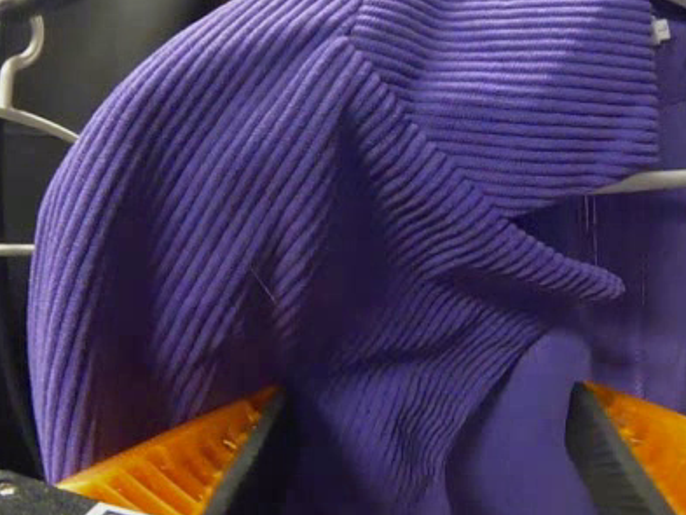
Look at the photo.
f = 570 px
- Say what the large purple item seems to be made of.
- Ribbed knit fabric
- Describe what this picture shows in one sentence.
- A ribbed purple garment hangs in front of a dark background with pale hangers in view, while two orange and black gripper fingers reach in from the bottom of the frame.
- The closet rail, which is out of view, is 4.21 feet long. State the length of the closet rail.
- The closet rail is 4.21 feet long.
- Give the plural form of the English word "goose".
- The plural of "goose" is "geese".
- Tell me how far into the scene the point at [4, 264] sits, measured from the camera. Reply in plain English.
- 299 mm.
- How much distance separates the camera from the purple shirt at [391, 196]? Reply in plain English.
- Close to 124 mm.
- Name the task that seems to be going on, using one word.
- Hanging
